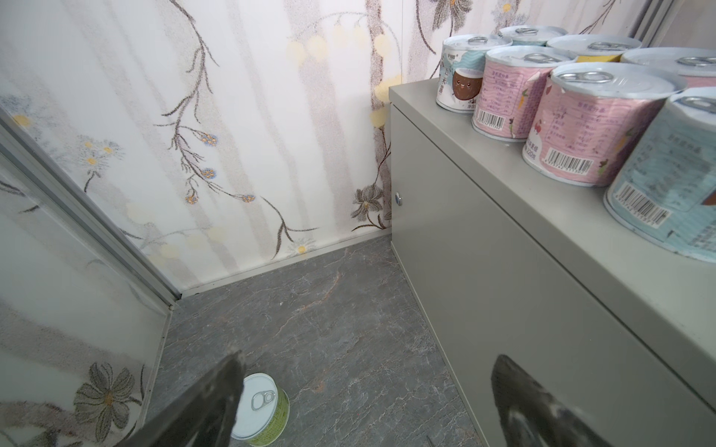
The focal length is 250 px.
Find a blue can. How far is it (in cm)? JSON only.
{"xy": [660, 197], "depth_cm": 14.0}
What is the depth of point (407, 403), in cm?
39.6
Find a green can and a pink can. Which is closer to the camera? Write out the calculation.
Green can: at (262, 412), depth ~ 35.1 cm
Pink can: at (602, 100), depth ~ 15.7 cm
Compare the depths: 15.7 < 35.1
Closer to the camera: pink can
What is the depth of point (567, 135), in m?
0.18
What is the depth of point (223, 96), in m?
0.41
